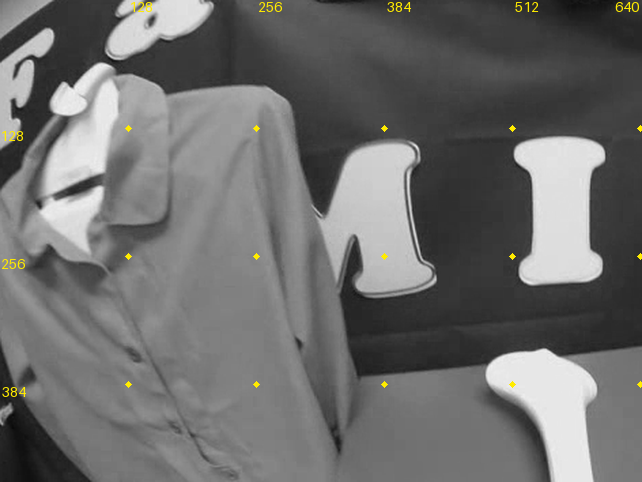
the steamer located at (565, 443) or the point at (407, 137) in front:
the steamer located at (565, 443)
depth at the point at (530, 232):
0.716 m
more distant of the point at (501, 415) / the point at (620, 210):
the point at (620, 210)
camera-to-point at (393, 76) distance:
0.693 m
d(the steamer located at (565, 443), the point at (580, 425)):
0.028 m
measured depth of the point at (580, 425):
0.285 m
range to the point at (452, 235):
0.750 m
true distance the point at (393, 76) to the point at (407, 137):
0.124 m
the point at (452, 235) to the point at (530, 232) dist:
0.140 m
